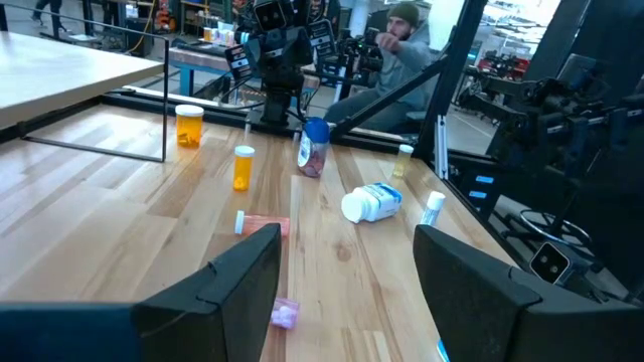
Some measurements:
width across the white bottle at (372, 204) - 5 centimetres
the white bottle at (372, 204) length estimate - 9 centimetres
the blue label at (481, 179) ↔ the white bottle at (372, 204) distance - 51 centimetres
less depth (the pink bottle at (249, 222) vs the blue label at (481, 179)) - the pink bottle
